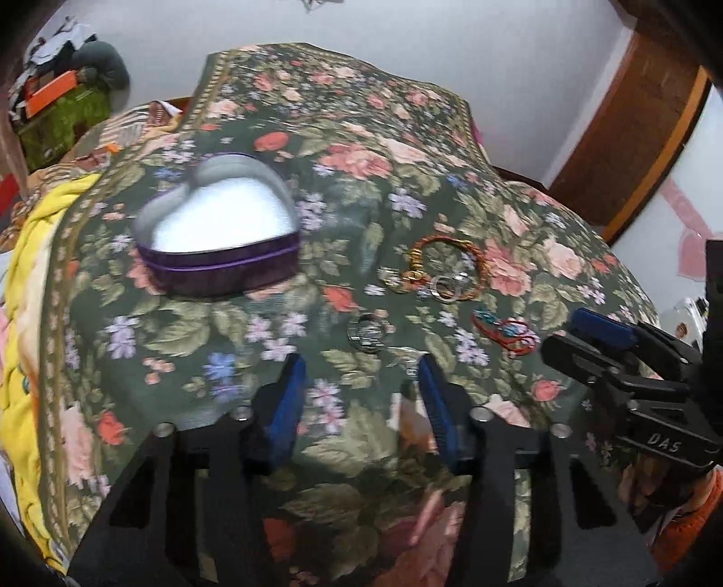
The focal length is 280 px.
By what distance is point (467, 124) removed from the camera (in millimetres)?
662

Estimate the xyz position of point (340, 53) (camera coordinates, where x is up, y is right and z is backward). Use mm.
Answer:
(668, -62, -569)

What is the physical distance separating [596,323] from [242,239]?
0.234 meters

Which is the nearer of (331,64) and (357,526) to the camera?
(357,526)

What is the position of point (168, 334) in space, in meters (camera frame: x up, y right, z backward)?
(-0.022, -0.098, -0.114)

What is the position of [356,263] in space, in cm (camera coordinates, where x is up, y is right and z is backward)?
(1.7, -0.4, -17.7)

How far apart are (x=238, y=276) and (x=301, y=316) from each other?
39 millimetres

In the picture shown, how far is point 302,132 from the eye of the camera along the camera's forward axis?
21.1cm

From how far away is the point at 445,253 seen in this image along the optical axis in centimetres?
20.4

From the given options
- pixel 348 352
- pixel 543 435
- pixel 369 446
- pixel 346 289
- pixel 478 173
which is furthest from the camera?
pixel 478 173

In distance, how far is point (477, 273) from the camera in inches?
8.11

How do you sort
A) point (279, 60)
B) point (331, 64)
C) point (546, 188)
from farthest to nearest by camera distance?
point (546, 188)
point (331, 64)
point (279, 60)

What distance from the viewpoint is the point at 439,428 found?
3.17 inches

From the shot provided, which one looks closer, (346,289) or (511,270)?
(346,289)

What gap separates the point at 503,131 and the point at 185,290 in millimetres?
1979

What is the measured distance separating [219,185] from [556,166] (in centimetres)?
241.4

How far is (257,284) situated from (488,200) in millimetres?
220

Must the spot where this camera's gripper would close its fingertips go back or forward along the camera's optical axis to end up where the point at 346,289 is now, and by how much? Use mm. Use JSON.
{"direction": "forward", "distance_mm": 33}

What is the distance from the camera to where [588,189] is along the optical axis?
1381 millimetres

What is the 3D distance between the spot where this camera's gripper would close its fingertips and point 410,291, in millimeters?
66

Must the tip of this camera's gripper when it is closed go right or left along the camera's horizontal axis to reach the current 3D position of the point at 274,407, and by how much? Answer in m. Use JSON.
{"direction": "left", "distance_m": 0.027}

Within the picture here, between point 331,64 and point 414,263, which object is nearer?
point 414,263

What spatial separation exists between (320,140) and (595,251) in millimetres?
294

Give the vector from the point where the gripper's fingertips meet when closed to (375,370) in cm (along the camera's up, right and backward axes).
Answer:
(-0.6, 0.6, -0.6)

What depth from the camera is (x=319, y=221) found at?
185 mm

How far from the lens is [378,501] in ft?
0.314

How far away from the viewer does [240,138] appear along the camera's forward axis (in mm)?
206
